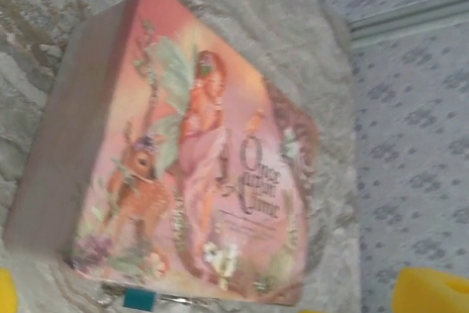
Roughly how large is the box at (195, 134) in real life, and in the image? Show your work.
Actual size ~ 17.6 cm
Opposite edges: (142, 287), (227, 44)
Size in the image = sqrt((227 - 142)**2 + (287 - 44)**2) = 257 px
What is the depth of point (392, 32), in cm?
72.2
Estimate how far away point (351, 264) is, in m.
0.641
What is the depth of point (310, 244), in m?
0.537
